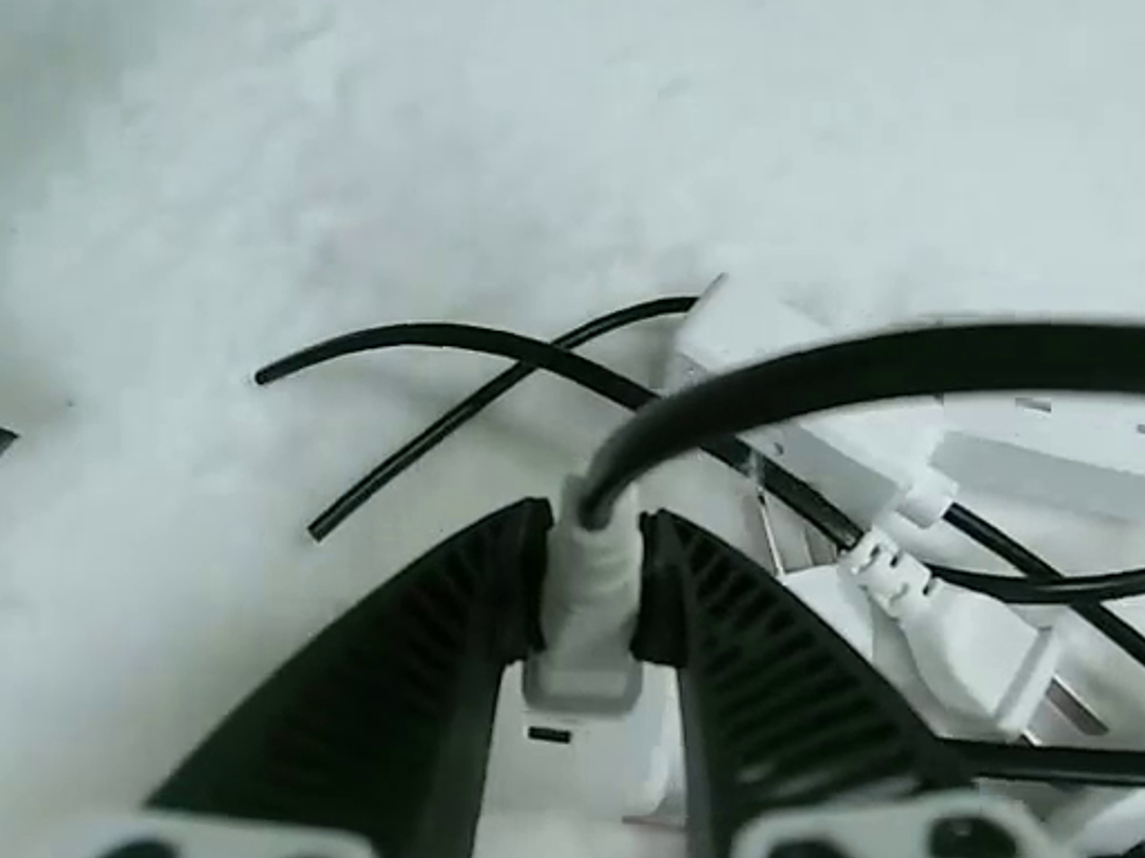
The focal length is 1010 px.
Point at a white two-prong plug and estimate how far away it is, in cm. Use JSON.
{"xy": [589, 590], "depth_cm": 11.9}
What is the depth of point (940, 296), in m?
0.222
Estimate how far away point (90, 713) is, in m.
0.182
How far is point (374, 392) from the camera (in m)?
0.215
